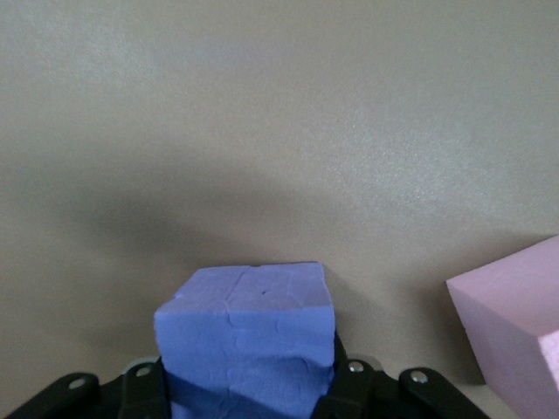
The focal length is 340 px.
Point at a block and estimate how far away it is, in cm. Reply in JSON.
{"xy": [245, 332], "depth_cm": 10.8}
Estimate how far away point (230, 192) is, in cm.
16.2
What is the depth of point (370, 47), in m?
0.15
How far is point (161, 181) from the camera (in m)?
0.16
